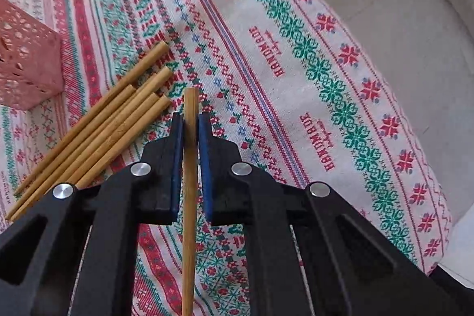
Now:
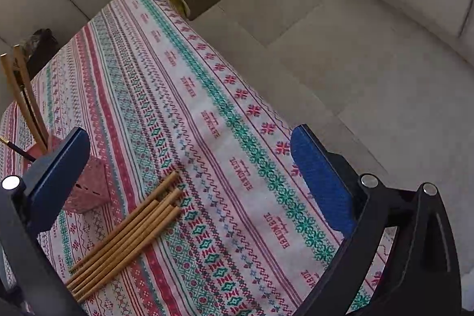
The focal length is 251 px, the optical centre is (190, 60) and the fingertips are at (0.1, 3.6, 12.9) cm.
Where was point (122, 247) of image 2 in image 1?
[81, 158]
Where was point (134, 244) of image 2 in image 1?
[97, 153]
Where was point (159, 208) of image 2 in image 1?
[136, 98]
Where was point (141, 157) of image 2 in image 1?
[114, 25]
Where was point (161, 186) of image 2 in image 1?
[141, 64]
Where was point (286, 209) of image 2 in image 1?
[332, 111]
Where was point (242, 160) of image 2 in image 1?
[268, 31]
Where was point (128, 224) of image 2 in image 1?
[89, 124]
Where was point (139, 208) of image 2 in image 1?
[106, 99]
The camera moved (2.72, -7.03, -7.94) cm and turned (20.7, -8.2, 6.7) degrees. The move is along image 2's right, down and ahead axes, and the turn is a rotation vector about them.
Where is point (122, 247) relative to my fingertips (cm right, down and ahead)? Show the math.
Same point in image 1: (81, 158)
Lens distortion: too large to triangulate
Depth ≈ 22.6 cm
Right of the camera ≈ -8.0 cm
Down from the camera ≈ 22.0 cm
From the fingertips = (right, down, depth) - fingertips = (-8.0, 22.0, 22.6) - (0.1, 3.6, 12.9) = (-8.1, 18.4, 9.7) cm
Between the fingers? no
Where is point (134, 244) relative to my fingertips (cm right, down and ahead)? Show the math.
Same point in image 1: (97, 153)
Lens distortion: too large to triangulate
Depth ≈ 22.4 cm
Right of the camera ≈ -6.5 cm
Down from the camera ≈ 21.0 cm
From the fingertips = (right, down, depth) - fingertips = (-6.5, 21.0, 22.4) - (0.1, 3.6, 12.9) = (-6.6, 17.4, 9.5) cm
Between the fingers? no
